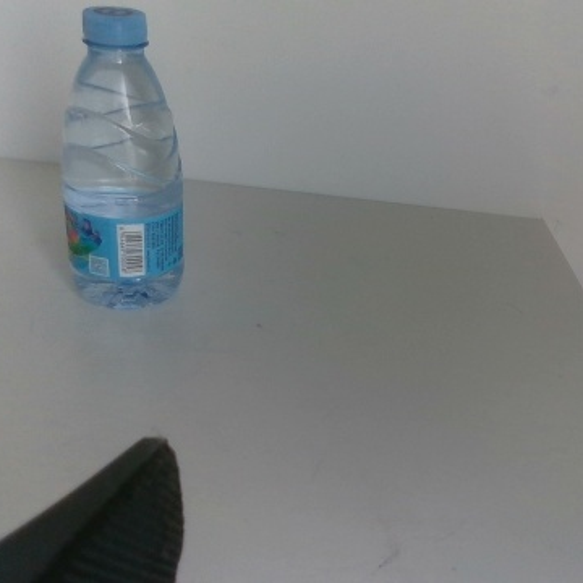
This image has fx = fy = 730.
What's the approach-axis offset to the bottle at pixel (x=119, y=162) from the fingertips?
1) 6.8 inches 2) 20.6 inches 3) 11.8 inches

3

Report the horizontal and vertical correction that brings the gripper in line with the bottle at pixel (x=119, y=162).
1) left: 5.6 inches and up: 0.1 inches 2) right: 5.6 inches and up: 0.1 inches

1

